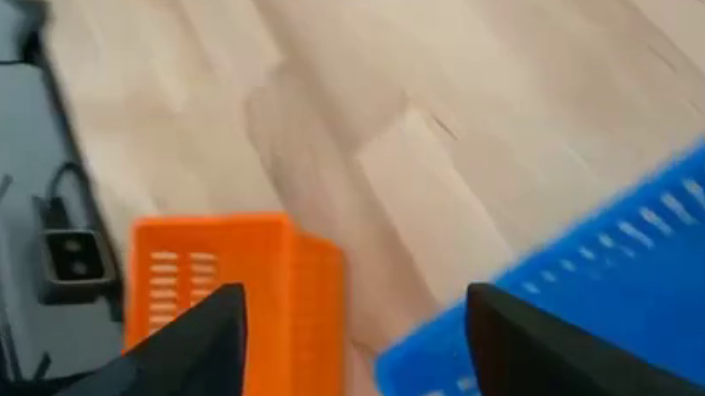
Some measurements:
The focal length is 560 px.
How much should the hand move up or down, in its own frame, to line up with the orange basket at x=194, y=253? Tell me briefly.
Go 3.3 inches down.
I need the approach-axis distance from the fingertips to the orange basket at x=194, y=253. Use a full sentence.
The forward offset of the orange basket at x=194, y=253 from the gripper's fingertips along the tool axis is 8.0 inches.
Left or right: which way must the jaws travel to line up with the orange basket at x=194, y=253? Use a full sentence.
With the gripper as reference, the orange basket at x=194, y=253 sits to the left.
